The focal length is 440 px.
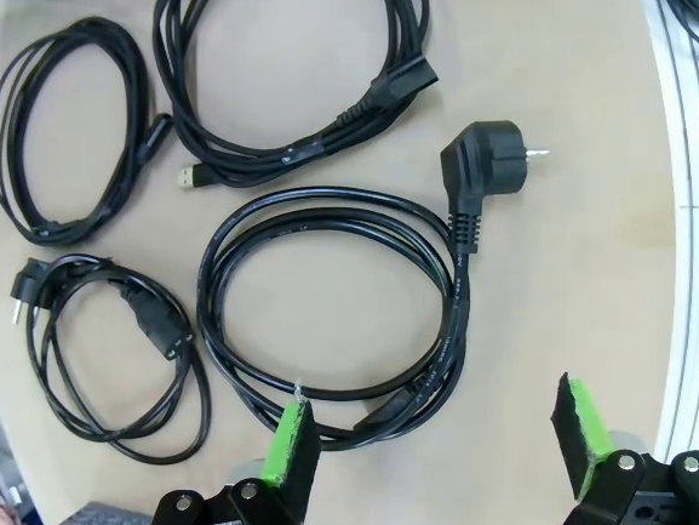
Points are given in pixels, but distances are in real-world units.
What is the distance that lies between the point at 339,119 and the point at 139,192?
0.482 ft

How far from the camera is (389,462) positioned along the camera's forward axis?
0.264 meters

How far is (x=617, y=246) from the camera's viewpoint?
220 millimetres

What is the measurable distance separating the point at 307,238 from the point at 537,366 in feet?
0.509

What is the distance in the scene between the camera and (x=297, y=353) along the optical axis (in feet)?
0.867

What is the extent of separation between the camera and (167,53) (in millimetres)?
233

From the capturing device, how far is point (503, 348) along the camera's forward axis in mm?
241

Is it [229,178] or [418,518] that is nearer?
[229,178]

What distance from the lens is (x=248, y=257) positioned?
0.261 meters

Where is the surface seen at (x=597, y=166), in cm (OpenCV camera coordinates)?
(13.9, -5.5, 21.7)

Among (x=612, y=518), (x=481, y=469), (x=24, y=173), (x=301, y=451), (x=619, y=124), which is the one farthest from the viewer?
(x=24, y=173)

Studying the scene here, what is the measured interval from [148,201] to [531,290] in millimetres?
244

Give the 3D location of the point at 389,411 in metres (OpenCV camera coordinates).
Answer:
(0.022, 0.081, 0.230)

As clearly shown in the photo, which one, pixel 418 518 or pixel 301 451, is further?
pixel 418 518

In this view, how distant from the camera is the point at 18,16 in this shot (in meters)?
0.274

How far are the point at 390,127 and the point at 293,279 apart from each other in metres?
0.104

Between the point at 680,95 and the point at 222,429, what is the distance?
489 millimetres

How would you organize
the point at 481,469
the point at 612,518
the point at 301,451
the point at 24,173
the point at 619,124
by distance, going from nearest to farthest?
the point at 612,518
the point at 301,451
the point at 619,124
the point at 481,469
the point at 24,173

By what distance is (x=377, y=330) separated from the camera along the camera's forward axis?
9.96 inches

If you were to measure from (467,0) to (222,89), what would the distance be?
15.5cm

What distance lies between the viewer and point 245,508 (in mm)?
85

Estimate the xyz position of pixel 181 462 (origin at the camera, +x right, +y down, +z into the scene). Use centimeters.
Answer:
(-12.9, 15.3, 29.7)
